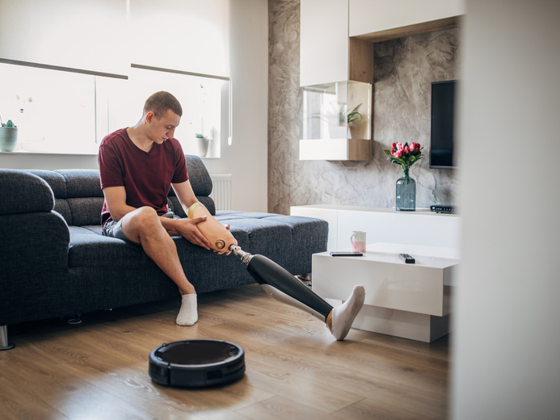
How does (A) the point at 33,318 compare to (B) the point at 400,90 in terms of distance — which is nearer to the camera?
(A) the point at 33,318

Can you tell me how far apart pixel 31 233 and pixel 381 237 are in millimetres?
2494

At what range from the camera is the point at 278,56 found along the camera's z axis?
16.5 ft

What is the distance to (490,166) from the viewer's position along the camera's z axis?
0.45m

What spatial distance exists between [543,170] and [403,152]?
364cm

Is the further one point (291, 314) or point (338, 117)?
point (338, 117)

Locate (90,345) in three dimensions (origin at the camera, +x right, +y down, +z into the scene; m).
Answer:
(-0.75, 0.54, 2.11)

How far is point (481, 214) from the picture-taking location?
464mm

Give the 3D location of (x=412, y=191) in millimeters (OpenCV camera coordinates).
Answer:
(976, -140, 3983)

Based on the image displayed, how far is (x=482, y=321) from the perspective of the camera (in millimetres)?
461

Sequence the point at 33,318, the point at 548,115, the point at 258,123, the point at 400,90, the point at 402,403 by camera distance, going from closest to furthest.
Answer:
the point at 548,115
the point at 402,403
the point at 33,318
the point at 400,90
the point at 258,123

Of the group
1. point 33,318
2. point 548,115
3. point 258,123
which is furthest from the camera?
point 258,123

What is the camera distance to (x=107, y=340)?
2.18 metres

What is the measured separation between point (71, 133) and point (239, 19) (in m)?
1.90

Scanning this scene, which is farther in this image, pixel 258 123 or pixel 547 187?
pixel 258 123

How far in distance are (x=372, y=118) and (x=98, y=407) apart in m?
3.45

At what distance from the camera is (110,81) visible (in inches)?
157

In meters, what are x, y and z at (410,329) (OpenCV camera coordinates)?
(0.54, 0.50, 2.26)

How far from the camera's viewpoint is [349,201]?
4.62 m

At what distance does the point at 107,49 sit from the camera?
3.89m

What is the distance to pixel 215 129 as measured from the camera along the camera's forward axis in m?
4.77

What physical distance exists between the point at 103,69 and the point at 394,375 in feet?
10.2

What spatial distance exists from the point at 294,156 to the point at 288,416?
12.1ft
